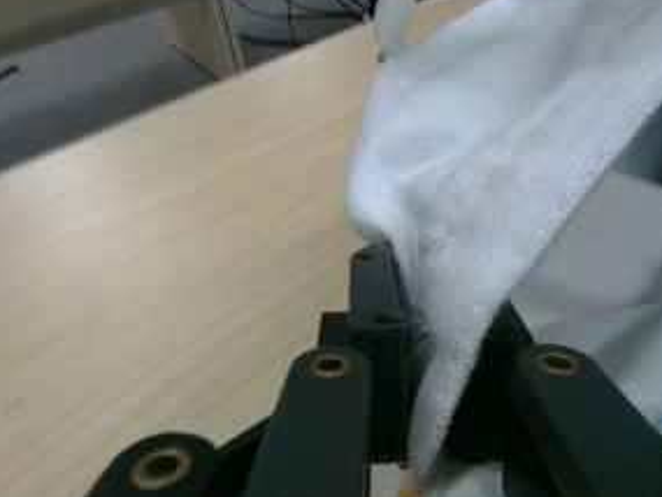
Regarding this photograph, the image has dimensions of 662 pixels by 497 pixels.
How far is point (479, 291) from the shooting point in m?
0.080

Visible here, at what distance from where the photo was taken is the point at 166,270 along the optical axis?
0.298 meters

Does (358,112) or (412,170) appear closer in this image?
(412,170)

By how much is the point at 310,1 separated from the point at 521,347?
2.343m

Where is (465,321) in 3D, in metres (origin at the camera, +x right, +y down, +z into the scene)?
(0.022, 0.012, 0.080)

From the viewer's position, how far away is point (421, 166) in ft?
0.451

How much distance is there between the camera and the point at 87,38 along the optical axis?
7.450 feet

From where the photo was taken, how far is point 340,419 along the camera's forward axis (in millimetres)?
61

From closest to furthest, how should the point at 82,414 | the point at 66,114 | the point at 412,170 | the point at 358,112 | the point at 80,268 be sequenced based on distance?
the point at 412,170 < the point at 82,414 < the point at 80,268 < the point at 358,112 < the point at 66,114

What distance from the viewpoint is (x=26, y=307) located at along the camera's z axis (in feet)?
0.955

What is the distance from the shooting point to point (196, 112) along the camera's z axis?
41.9 centimetres

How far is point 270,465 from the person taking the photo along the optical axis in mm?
54

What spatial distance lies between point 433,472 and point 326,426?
0.032 m

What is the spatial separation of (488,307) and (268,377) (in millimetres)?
179

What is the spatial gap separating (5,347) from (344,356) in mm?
264

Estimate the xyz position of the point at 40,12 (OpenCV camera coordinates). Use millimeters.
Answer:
(-726, -594, 1324)

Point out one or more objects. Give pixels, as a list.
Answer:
- white fabric (461, 228)

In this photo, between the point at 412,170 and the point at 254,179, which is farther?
the point at 254,179
